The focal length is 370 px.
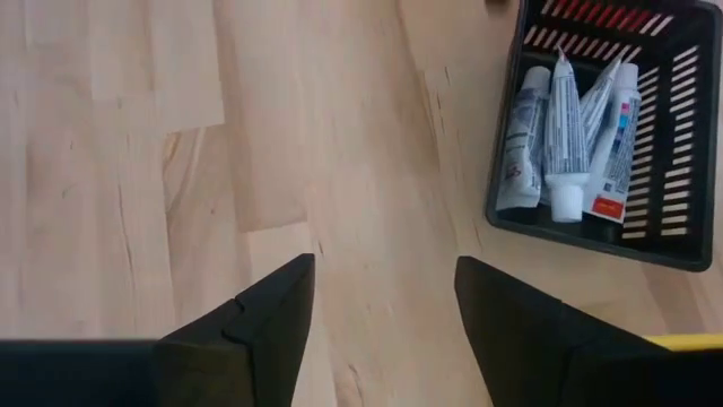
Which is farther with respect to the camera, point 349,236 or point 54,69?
point 54,69

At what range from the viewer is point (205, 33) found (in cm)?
26.6

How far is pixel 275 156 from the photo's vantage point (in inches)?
9.74

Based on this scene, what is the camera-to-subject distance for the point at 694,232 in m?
0.19

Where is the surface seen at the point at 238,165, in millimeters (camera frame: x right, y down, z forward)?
(-81, -27, 246)

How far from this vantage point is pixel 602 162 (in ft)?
0.72

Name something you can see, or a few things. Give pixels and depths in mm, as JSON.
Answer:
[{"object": "black bin", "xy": [667, 231], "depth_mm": 201}]

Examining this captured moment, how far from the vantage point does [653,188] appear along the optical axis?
0.706 feet

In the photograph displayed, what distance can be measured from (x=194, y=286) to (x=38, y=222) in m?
0.12

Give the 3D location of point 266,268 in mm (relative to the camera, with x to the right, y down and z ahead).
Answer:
(-59, 40, 233)

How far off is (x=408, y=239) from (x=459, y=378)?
8.9cm

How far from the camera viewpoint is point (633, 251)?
0.18 meters

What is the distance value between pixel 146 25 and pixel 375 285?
0.25 m

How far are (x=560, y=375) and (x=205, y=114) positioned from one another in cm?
25.6

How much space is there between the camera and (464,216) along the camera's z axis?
0.783 ft

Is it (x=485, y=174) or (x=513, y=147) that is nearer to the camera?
(x=513, y=147)

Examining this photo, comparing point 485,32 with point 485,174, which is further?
point 485,32

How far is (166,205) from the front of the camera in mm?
241
